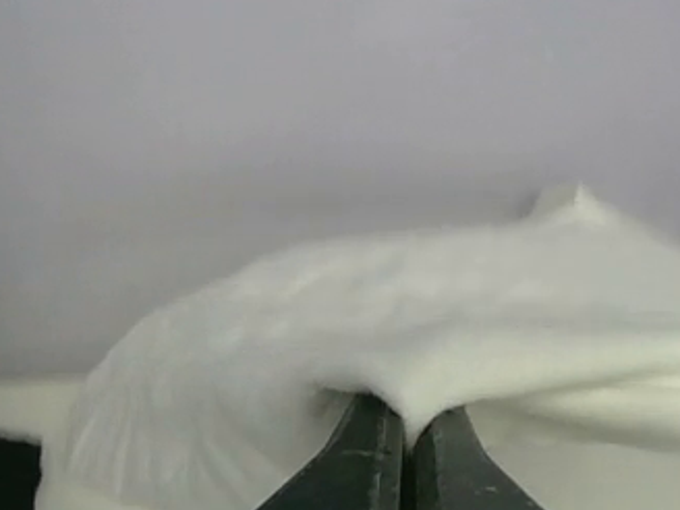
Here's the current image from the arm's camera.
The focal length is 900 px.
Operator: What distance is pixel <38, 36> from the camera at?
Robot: 486 millimetres
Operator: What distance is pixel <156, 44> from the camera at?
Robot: 506 millimetres
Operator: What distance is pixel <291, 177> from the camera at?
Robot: 606 millimetres
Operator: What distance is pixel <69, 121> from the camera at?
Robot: 532 millimetres
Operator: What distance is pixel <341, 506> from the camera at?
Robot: 89 millimetres
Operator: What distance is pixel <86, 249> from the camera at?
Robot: 616 millimetres
